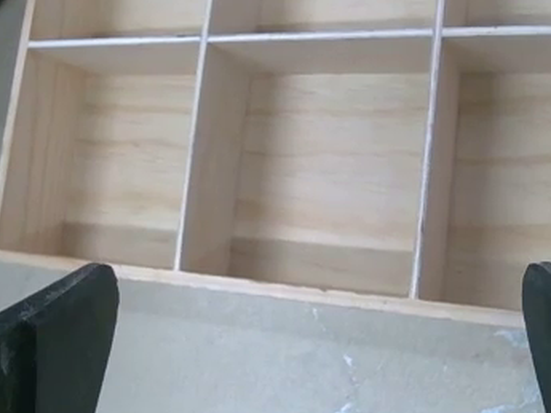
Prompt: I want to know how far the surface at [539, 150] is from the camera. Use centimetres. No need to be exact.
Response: 29 cm.

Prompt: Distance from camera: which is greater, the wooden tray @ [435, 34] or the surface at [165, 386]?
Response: The surface at [165, 386].

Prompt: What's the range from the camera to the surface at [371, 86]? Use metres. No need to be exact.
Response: 0.33 m.

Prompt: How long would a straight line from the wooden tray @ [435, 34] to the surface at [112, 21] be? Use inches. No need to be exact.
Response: 8 in.

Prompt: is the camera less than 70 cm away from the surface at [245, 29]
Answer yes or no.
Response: Yes.

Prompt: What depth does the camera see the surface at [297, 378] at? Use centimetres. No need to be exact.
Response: 33 cm.

